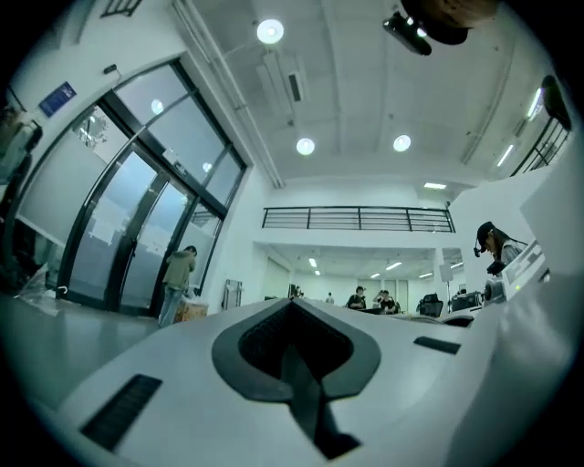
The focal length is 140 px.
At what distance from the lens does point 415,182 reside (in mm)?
3860

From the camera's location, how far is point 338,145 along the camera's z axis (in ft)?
14.188

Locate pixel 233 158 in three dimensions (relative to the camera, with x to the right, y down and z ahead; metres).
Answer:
(-1.710, -2.238, 3.714)

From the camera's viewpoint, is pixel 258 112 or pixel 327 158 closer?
pixel 258 112

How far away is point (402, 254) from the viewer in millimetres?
3299

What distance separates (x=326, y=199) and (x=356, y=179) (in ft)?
4.636

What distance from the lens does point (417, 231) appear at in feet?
9.999

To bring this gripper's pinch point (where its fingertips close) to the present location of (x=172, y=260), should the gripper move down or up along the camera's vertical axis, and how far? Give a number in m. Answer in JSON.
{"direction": "down", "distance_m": 0.396}

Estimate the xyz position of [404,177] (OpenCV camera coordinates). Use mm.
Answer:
(4062, -1956, 3903)

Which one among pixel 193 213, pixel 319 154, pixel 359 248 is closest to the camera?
pixel 193 213

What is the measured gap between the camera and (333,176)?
468.1cm

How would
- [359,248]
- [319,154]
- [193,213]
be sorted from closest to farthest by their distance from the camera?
[193,213] < [359,248] < [319,154]

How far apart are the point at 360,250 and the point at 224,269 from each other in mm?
3569

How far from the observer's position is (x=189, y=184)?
2.342 metres

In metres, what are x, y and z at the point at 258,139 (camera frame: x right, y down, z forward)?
(-0.910, -2.720, 3.538)

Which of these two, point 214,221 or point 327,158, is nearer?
point 214,221

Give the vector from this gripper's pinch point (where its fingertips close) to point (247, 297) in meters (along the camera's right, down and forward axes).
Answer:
(-1.347, 2.024, 3.948)

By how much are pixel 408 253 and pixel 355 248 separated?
1.591 meters

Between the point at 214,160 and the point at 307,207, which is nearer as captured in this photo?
the point at 214,160

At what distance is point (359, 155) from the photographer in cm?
445.8

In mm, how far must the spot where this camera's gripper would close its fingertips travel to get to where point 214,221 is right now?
3646

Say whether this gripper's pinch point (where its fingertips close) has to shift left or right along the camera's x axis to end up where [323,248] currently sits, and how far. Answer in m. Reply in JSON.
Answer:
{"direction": "right", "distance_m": 0.940}

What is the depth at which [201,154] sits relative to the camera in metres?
2.636

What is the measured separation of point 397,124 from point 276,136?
4.120 meters

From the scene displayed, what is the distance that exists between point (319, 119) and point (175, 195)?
4515mm

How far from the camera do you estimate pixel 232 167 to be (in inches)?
147.10

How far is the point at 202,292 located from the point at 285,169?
17.044ft
